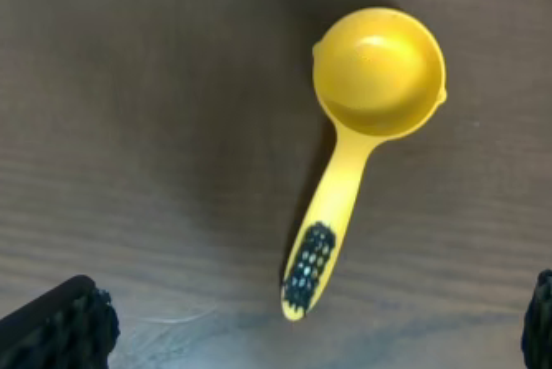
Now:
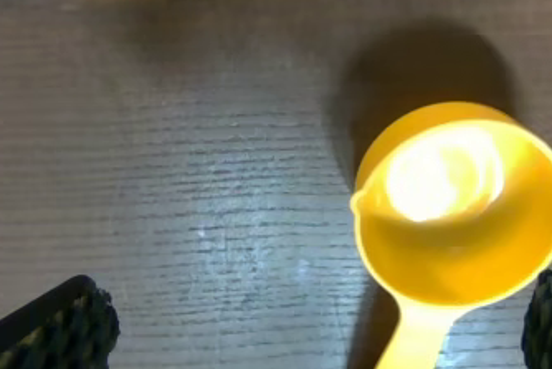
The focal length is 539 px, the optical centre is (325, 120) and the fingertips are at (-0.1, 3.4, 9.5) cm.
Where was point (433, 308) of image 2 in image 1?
[357, 132]
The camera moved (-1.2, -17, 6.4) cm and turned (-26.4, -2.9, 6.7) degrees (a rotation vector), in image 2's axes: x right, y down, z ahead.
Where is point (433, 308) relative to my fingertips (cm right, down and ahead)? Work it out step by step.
In image 1: (357, 132)
Lens distortion: small
With the camera's turn undone = (357, 132) rotated by (26.4, 2.9, -6.7) degrees = (375, -139)
Parallax in y = -139 - 308 = -447 px
Pixels from centre = -139 - 120 = -259 px
Depth = (focal length × move down - pixels from centre × move ahead) / parallax = (539 × (-17) - (-259) × 6.4) / (-447) = (-9163 - (-1657.6)) / (-447) = -7505.4 / (-447) = 16.8 cm
Right of the camera = (x - centre x) × depth / focal length = (433 - 325) × 16.8 / 539 = 3.4 cm
Down from the camera = (y - centre y) × depth / focal length = (308 - 120) × 16.8 / 539 = 5.9 cm
From the fingertips = (right, down, depth) - fingertips = (3.4, 5.9, 16.8) - (-0.1, 3.4, 9.5) = (3.5, 2.5, 7.3) cm
Between the fingers? no
